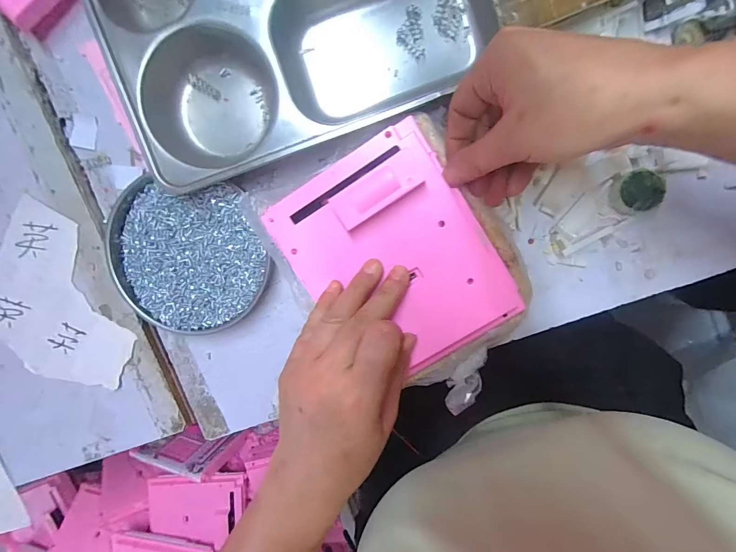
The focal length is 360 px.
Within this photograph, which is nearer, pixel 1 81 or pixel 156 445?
pixel 1 81

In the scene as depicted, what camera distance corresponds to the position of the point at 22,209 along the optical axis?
12.52 inches

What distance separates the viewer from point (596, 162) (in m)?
0.284

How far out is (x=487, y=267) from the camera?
249mm

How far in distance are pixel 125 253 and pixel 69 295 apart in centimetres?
7.4

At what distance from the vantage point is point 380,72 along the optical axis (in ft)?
0.938

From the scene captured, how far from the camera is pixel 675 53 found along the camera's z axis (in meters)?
0.153

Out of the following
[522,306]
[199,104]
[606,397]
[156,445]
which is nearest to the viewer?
[522,306]

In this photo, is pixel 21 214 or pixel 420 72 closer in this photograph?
pixel 420 72

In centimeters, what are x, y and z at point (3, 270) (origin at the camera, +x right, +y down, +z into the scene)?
(-33.1, -0.5, 32.8)

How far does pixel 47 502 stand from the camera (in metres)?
0.661

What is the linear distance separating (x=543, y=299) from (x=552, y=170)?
4.10 inches

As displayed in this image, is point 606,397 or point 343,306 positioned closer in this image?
point 343,306

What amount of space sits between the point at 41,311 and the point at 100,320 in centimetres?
6.1

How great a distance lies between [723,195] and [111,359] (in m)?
0.529

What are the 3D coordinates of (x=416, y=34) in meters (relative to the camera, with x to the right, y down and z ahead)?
(0.038, -0.188, 0.282)

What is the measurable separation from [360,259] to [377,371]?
3.27 inches

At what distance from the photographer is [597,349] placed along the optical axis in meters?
0.374

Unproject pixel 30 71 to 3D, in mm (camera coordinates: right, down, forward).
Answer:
(-282, -171, 304)

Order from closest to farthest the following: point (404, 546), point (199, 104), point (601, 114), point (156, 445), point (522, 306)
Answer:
point (601, 114) → point (404, 546) → point (522, 306) → point (199, 104) → point (156, 445)

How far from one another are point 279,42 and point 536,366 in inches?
15.48

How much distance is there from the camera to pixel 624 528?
0.170m

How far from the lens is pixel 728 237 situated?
0.288m
